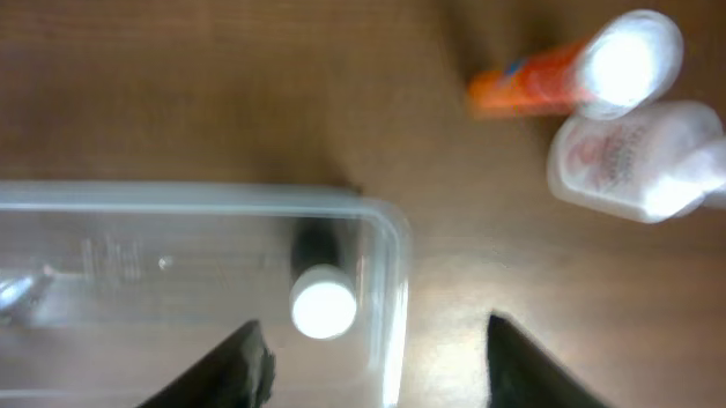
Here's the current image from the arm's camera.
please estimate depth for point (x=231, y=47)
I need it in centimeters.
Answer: 25.5 centimeters
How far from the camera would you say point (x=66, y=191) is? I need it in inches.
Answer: 10.4 inches
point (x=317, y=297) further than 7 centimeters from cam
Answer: yes
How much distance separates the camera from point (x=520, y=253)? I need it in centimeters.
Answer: 31.3 centimeters
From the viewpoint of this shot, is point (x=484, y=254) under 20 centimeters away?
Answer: no
